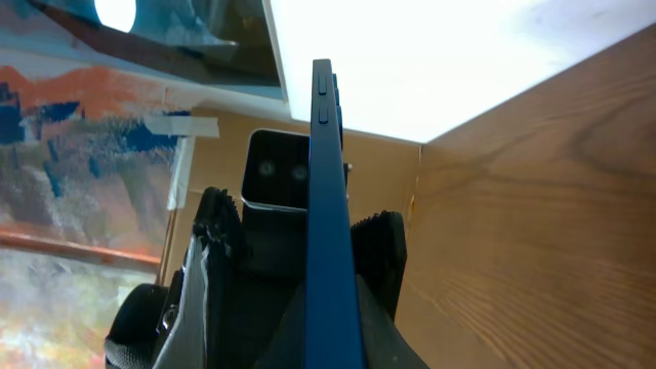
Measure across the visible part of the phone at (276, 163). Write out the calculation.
Physical size ≈ 4.3 cm
Opposite edges: (273, 209), (279, 131)
Apparent size = √((279 - 273)² + (209 - 131)²) = 78 px
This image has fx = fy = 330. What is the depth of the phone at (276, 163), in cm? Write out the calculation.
Distance = focal length × physical size / apparent size = 330 × 4.3 / 78 = 18.2 cm
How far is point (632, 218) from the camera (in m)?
0.272
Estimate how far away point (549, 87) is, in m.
0.407
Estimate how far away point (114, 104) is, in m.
0.860
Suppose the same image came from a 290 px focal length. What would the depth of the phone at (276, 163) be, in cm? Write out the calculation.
Distance = focal length × physical size / apparent size = 290 × 4.3 / 78 = 16.0 cm
